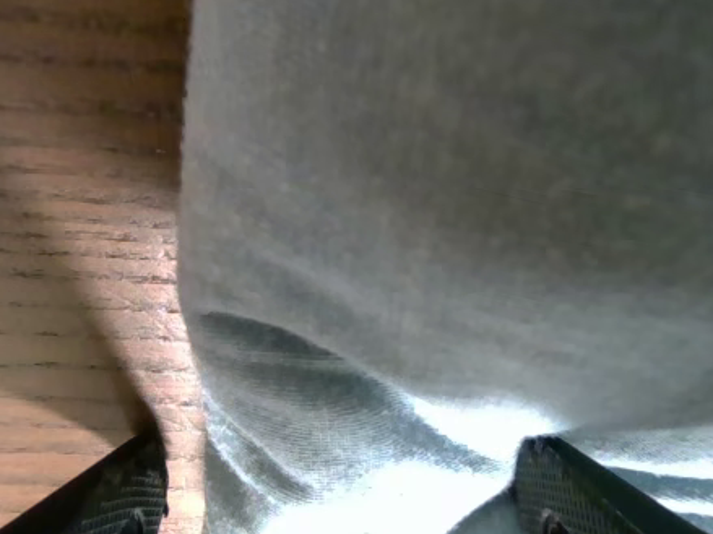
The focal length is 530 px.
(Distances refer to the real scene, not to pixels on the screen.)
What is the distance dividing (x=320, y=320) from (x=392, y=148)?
0.027 metres

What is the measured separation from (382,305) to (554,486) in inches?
1.55

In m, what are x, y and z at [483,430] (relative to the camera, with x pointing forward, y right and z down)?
(0.089, 0.021, 0.028)

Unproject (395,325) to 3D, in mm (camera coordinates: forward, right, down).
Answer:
(74, 5, 8)

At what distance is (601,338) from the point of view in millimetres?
74

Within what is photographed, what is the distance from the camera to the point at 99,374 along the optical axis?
3.20 inches

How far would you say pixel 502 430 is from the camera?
89 mm

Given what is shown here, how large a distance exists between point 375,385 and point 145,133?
0.049 metres

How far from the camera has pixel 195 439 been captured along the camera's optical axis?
9.4cm

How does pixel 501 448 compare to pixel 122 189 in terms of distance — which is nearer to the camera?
pixel 122 189

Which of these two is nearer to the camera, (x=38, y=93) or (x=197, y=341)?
(x=38, y=93)

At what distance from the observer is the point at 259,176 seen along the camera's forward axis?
0.063m

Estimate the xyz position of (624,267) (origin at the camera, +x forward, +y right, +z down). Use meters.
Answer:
(0.068, 0.034, 0.000)

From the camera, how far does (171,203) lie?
6.6cm

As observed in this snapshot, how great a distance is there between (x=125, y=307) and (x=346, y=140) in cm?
4.1

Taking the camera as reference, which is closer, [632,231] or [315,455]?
[632,231]

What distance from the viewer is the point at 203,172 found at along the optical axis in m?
0.063

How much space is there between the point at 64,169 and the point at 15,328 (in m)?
0.028

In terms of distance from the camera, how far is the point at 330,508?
0.323 ft

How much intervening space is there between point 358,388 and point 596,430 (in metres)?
0.042

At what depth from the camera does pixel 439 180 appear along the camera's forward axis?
0.062 m
